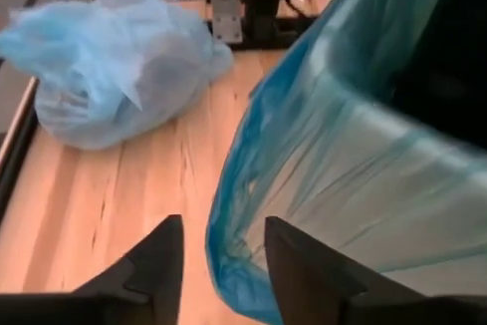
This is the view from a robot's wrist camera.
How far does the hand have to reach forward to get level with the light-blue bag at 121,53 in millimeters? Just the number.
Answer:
330
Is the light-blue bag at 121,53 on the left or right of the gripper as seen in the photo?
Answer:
left
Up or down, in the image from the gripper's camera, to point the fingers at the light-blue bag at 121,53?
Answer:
up
